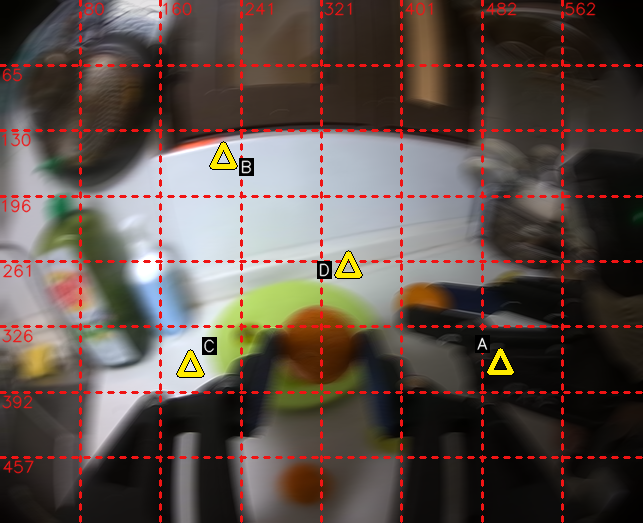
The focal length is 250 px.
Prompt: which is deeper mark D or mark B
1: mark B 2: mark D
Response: 2

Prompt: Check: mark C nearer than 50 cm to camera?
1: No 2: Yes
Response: 2

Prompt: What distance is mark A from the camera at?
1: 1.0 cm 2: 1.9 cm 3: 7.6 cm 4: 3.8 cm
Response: 3

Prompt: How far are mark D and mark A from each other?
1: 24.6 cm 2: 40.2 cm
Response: 2

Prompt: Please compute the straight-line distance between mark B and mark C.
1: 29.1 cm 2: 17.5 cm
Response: 1

